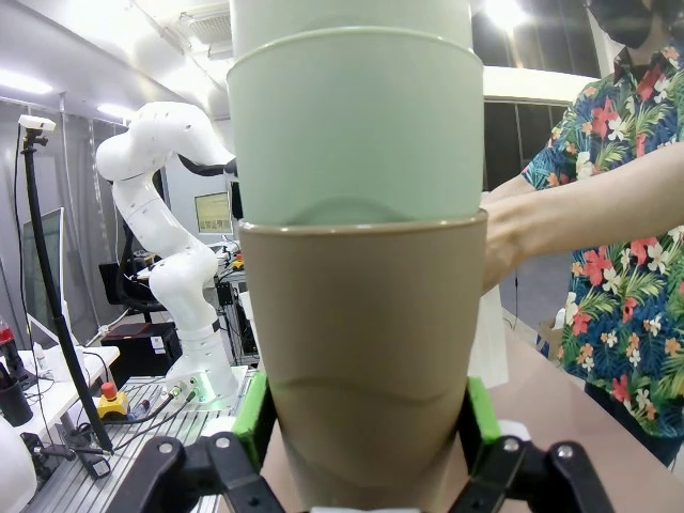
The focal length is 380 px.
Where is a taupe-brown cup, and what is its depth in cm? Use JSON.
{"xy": [367, 309], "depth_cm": 9.0}
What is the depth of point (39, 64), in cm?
203.2
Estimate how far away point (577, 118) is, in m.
0.60
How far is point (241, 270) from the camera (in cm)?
238.9
